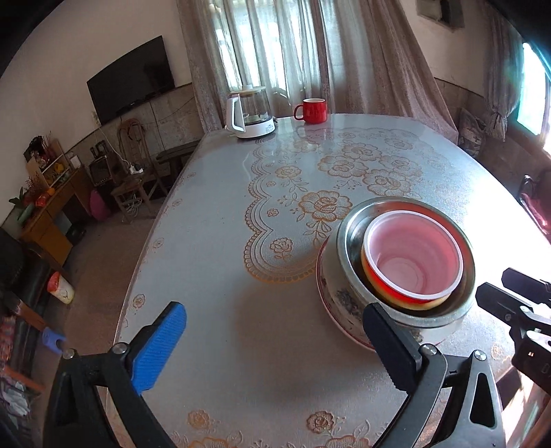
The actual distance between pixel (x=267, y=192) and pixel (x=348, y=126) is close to 466 mm.
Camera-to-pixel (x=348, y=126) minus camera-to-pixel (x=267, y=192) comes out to 224 mm.
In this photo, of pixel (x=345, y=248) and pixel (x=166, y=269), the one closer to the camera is pixel (x=345, y=248).
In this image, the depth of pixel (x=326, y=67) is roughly 1299 mm.
